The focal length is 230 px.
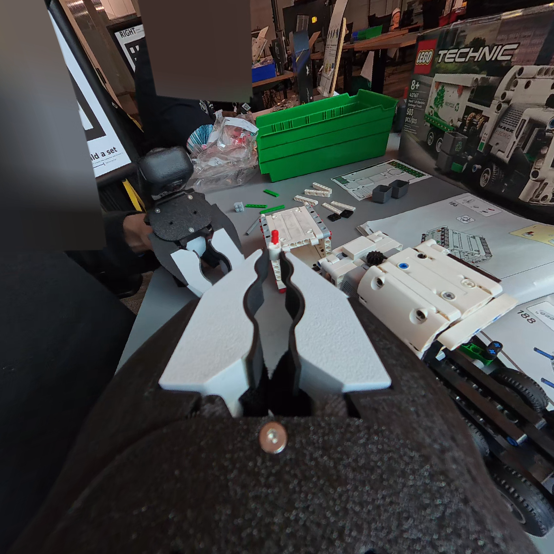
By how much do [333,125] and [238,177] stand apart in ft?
0.800

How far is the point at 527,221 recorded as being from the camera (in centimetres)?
28.7

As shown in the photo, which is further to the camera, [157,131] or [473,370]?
[157,131]

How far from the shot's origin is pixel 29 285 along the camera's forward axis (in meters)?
0.230

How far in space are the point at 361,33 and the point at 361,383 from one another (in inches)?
201.36

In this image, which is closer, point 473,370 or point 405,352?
point 405,352

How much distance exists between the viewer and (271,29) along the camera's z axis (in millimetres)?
4933

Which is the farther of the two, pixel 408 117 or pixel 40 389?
pixel 408 117

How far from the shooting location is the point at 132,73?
3.869 ft

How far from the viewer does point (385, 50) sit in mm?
3166

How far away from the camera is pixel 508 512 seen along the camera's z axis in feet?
0.142

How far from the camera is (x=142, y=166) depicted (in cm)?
19.1

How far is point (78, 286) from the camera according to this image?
0.280 m

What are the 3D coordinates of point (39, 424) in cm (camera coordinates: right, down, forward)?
(-20.7, 12.8, 20.3)

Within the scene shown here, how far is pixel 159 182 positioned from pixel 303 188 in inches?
13.78

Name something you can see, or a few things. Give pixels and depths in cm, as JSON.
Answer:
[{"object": "open instruction booklet", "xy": [449, 228], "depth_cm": 31.0}, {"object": "red pin", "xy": [275, 235], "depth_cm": 14.8}, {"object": "truck", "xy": [419, 284], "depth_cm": 14.4}, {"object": "green bin", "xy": [323, 135], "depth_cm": 47.8}]

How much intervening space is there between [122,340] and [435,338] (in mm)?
345

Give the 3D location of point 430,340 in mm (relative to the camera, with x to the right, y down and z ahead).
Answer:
(87, 36, 131)
